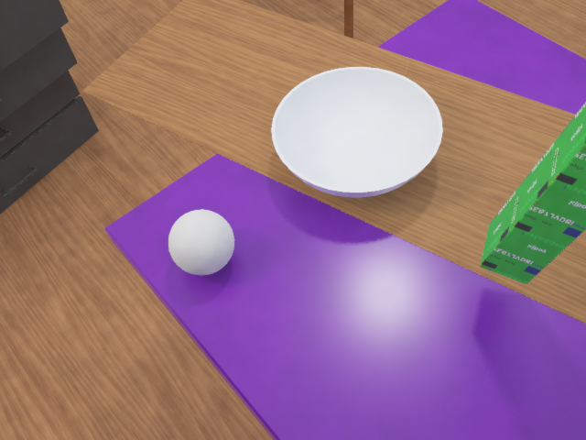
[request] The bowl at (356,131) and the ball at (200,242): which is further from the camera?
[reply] the bowl
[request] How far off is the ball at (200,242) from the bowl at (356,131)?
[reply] 21.3 centimeters
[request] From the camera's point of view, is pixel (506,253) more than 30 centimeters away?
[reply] yes
